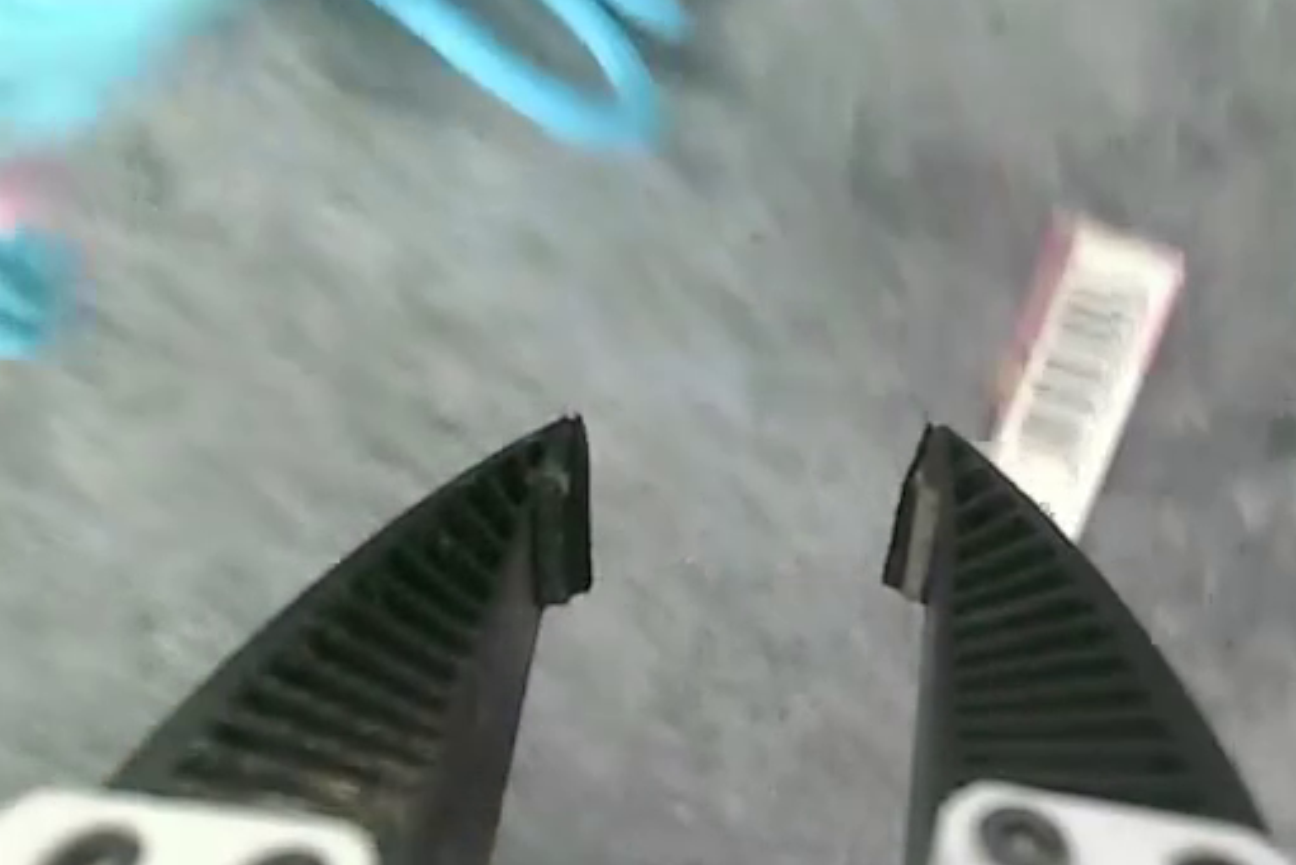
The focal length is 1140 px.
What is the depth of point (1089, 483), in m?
0.171
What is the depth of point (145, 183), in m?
0.167
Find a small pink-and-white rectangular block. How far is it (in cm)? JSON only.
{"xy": [1084, 364], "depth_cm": 16.7}
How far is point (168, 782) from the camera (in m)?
0.077
